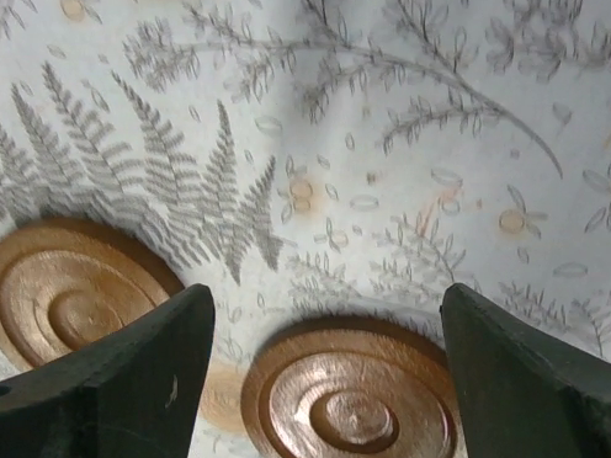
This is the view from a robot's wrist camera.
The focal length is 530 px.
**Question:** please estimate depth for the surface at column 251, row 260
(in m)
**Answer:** The camera is 0.226 metres from the surface at column 251, row 260.

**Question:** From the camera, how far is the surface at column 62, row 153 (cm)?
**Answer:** Estimated at 22.5 centimetres.

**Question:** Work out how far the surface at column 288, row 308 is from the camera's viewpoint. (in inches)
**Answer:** Looks like 9.1 inches.

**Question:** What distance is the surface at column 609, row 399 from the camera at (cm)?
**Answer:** It's roughly 6.6 centimetres from the lens.

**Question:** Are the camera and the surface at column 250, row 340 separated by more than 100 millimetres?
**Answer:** Yes

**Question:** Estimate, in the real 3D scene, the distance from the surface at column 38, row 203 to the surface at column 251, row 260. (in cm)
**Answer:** About 10.0 centimetres.

